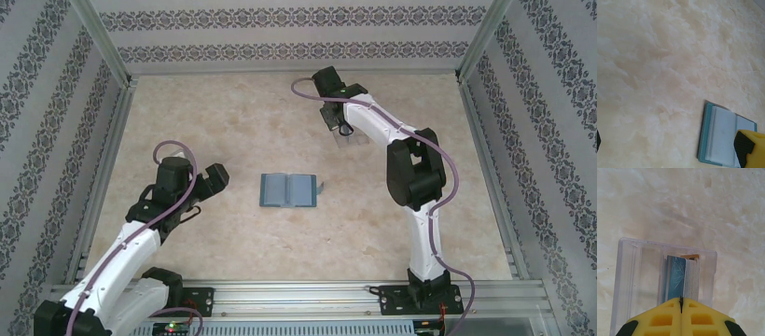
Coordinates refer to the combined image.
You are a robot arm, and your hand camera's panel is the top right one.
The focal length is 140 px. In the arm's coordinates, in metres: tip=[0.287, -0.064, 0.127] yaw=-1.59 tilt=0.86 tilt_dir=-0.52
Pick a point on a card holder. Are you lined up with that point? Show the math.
Card holder: at (720, 138)
Going straight down, the gripper lands at: (626, 128)
Error right in the image ≈ 0.164 m
Error up in the image ≈ -0.018 m
Image right, in the arm's axes = (cos(yaw), sin(yaw)) = (cos(-1.59), sin(-1.59)) = (-0.019, -1.000)
Image up, in the arm's axes = (-sin(yaw), cos(yaw)) = (1.000, -0.019)
Move = error right * image right + error up * image up = 0.164 * (-0.019, -1.000) + (-0.018) * (1.000, -0.019) = (-0.021, -0.164) m
Target = tip + move = (0.287, -0.064) + (-0.021, -0.164) = (0.266, -0.228) m
Distance to move = sqrt((-0.021)^2 + (-0.164)^2) = 0.165 m
Lined up (within 0.02 m)? 0.165 >= 0.02, so no
